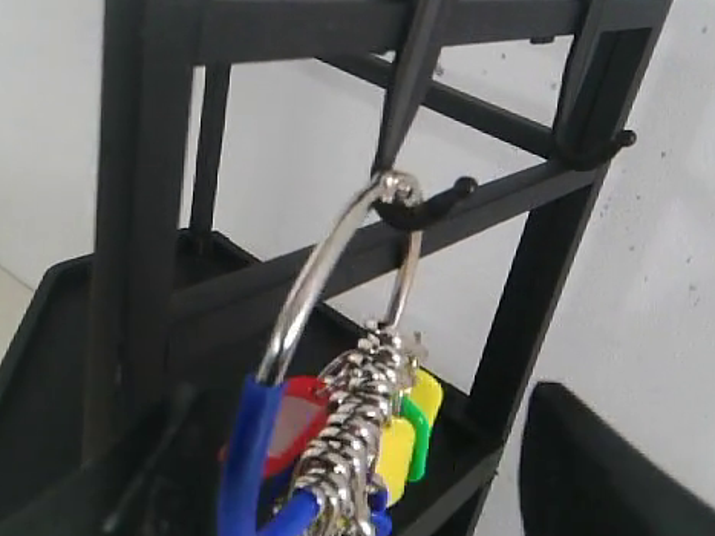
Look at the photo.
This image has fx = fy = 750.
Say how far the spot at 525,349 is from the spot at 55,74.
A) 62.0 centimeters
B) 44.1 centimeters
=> B)
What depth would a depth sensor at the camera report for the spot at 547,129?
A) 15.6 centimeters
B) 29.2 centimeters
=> B)
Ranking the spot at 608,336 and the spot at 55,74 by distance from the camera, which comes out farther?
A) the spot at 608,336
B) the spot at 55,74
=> B)
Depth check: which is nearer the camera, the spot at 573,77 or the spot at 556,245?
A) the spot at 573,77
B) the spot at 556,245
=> A)
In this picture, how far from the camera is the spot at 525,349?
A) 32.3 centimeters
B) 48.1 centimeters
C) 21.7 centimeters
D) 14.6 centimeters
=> A)
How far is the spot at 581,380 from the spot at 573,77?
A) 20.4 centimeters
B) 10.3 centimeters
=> A)
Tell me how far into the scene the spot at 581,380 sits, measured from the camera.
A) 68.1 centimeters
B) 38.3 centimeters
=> B)
